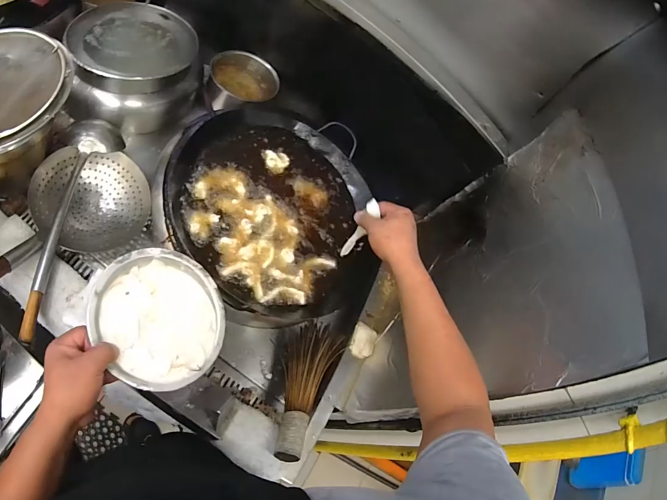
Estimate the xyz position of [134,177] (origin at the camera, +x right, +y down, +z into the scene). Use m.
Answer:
(-0.381, -0.149, 0.648)

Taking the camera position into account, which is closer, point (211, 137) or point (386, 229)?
point (386, 229)

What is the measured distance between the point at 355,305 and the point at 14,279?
0.659 m

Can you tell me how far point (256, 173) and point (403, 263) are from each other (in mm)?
368

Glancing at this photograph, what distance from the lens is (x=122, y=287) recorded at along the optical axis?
37.8 centimetres

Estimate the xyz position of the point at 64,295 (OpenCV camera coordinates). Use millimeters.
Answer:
(-421, 69, 478)

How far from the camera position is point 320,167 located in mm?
807

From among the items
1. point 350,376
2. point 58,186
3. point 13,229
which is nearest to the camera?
point 13,229

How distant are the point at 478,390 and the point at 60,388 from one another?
1.470ft

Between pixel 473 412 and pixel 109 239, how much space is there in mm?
639

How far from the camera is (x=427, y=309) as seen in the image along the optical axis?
0.453 m

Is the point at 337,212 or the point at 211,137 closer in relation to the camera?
the point at 211,137

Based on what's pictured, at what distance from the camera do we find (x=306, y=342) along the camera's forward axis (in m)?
0.719

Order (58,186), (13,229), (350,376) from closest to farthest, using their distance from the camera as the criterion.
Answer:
1. (13,229)
2. (58,186)
3. (350,376)

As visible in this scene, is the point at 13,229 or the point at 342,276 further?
the point at 342,276

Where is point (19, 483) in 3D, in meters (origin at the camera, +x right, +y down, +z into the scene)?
(-0.272, 0.217, 0.199)

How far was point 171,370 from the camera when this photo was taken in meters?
0.375

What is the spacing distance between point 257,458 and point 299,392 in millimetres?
146

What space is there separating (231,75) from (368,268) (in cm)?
57.8

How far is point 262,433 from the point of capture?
59.6cm

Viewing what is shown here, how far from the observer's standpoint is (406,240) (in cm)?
50.9

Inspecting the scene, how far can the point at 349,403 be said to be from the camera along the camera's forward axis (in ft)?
2.337

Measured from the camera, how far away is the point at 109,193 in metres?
0.634
